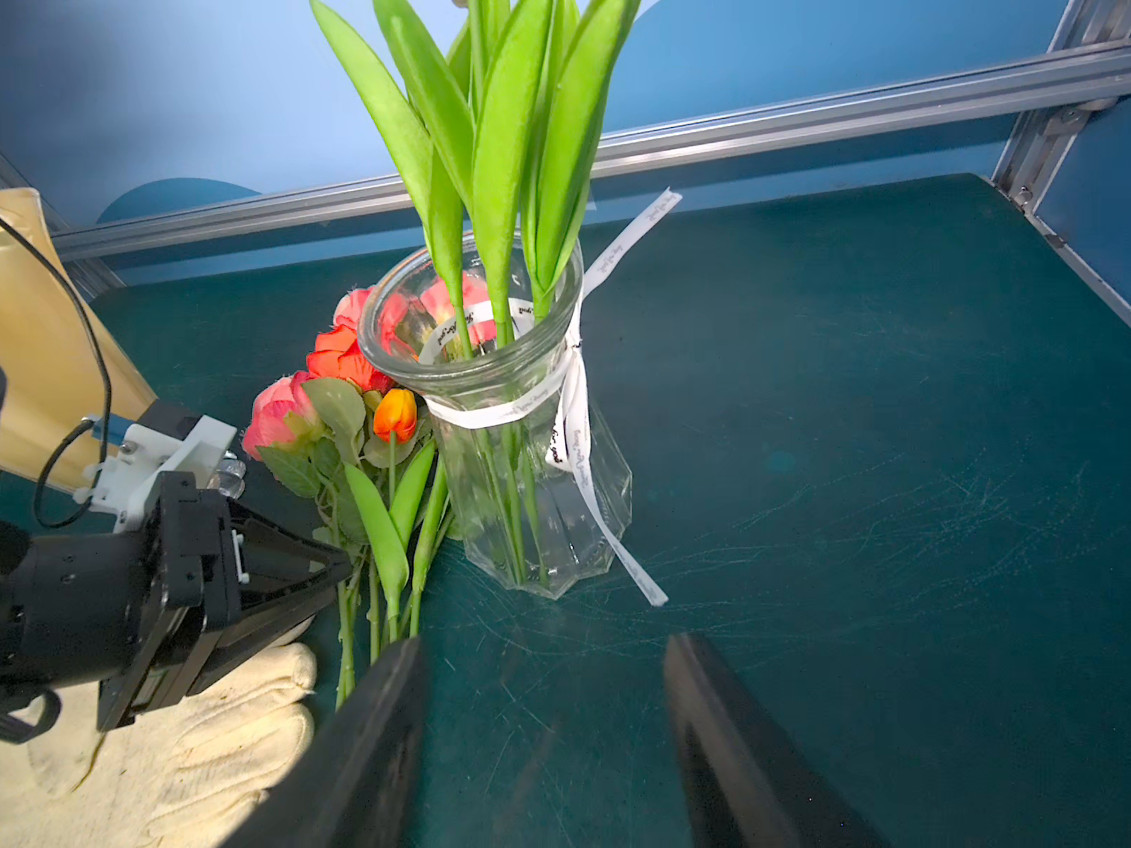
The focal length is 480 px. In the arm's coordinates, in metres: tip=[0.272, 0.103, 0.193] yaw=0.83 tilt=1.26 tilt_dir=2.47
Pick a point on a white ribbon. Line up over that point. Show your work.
White ribbon: pixel (494, 411)
Spot straight below the gripper: (621, 813)
Gap right in the image: about -0.027 m
Gap up in the image: about 0.105 m
Image right, in the arm's axes = (cos(yaw), sin(yaw)) = (cos(0.83), sin(0.83)) = (0.675, 0.738)
Image up, in the arm's axes = (-sin(yaw), cos(yaw)) = (-0.738, 0.675)
Move = gap right * image right + gap up * image up = -0.027 * (0.675, 0.738) + 0.105 * (-0.738, 0.675) = (-0.096, 0.051) m
New position = tip + move = (0.272, 0.103) + (-0.096, 0.051) = (0.176, 0.154) m
Length of the move = sqrt((-0.096)^2 + 0.051^2) = 0.109 m
Lined up before moving (within 0.02 m)? 0.109 >= 0.02, so no
